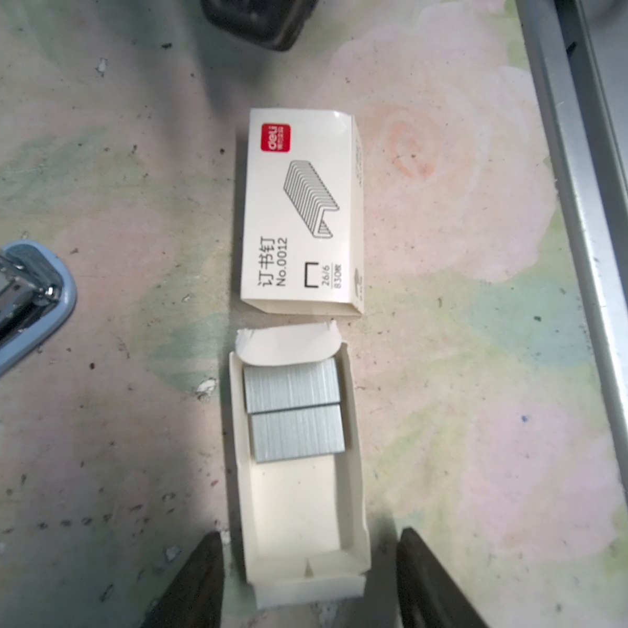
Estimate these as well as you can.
[request] Measure the width of the box located at <306, 546> from the image.
[reply] 3.5 centimetres
[request] From the camera, how far is the box located at <306, 546>?
[reply] 9.9 centimetres
